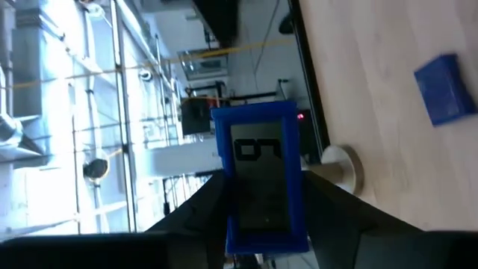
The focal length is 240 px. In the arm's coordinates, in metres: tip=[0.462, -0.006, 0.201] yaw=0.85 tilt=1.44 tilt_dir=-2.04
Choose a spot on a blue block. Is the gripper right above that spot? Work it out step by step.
Blue block: at (447, 98)
Going straight down, the gripper lands: right of the picture
Error right in the picture ≈ -0.095 m
Error up in the picture ≈ -0.017 m
Picture right, in the arm's axes = (cos(yaw), sin(yaw)) = (cos(0.85), sin(0.85)) = (0.660, 0.751)
Picture up, in the arm's axes = (-sin(yaw), cos(yaw)) = (-0.751, 0.660)
Move = error right * picture right + error up * picture up = -0.095 * (0.660, 0.751) + (-0.017) * (-0.751, 0.660) = (-0.050, -0.083) m
Target = tip + move = (0.462, -0.006) + (-0.050, -0.083) = (0.412, -0.089) m
Distance to move = sqrt((-0.050)^2 + (-0.083)^2) = 0.097 m
Lined up (within 0.02 m)? 0.097 >= 0.02, so no
